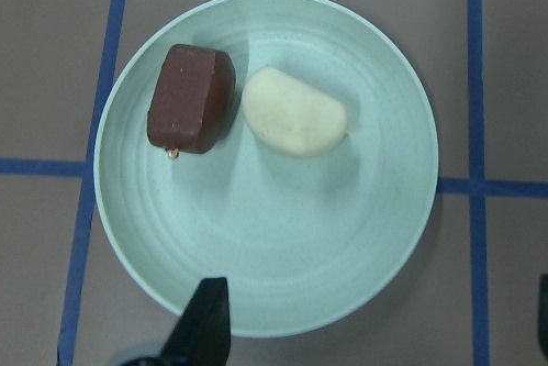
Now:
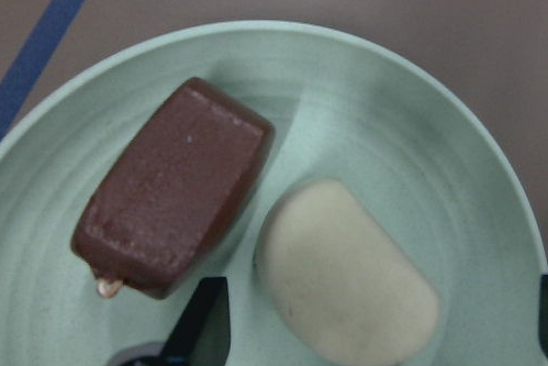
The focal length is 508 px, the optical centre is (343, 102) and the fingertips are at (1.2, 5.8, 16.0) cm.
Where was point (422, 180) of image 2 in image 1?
[336, 56]
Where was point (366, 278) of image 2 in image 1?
[296, 105]
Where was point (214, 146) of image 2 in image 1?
[194, 69]
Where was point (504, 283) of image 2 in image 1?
[402, 94]
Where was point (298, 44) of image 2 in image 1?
[230, 9]
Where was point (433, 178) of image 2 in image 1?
[341, 52]
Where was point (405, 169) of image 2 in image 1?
[324, 53]
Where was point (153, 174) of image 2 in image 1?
[171, 93]
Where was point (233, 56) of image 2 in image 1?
[200, 29]
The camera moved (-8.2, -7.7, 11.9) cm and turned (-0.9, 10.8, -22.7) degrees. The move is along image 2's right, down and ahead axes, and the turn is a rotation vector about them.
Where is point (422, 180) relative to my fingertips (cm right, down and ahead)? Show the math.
Same point in image 1: (336, 56)
Lens distortion: small
With the camera's turn undone = (336, 56) rotated by (0.9, -10.8, 22.7) degrees = (262, 29)
Parallax in x = 262 − 422 = -160 px
Pixels from centre = 262 − 343 = -81 px
Depth = (focal length × move right − pixels from centre × move ahead) / parallax = (508 × (-8.2) − (-81) × 11.9) / (-160) = (-4165.6 − (-963.9)) / (-160) = -3201.7 / (-160) = 20.0 cm
Right of the camera = (x − centre x) × depth / focal length = (422 − 343) × 20.0 / 508 = 3.1 cm
Down from the camera = (y − centre y) × depth / focal length = (180 − 102) × 20.0 / 508 = 3.1 cm
From the fingertips = (right, down, depth) − fingertips = (3.1, 3.1, 20.0) − (1.2, 5.8, 16.0) = (1.9, -2.7, 4.0) cm
Between the fingers? no
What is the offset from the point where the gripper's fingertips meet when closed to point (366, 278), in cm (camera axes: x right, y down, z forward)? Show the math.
Same point in image 1: (296, 105)
Lens distortion: small
With the camera's turn undone = (296, 105) rotated by (0.9, -10.8, 22.7) degrees = (203, 59)
Parallax in y = 59 − 278 = -219 px
Pixels from centre = 59 − 102 = -43 px
Depth = (focal length × move down − pixels from centre × move ahead) / parallax = (508 × (-7.7) − (-43) × 11.9) / (-219) = (-3911.6 − (-511.7)) / (-219) = -3399.9 / (-219) = 15.5 cm
Right of the camera = (x − centre x) × depth / focal length = (366 − 343) × 15.5 / 508 = 0.7 cm
Down from the camera = (y − centre y) × depth / focal length = (278 − 102) × 15.5 / 508 = 5.4 cm
From the fingertips = (right, down, depth) − fingertips = (0.7, 5.4, 15.5) − (1.2, 5.8, 16.0) = (-0.5, -0.4, -0.5) cm
Between the fingers? yes
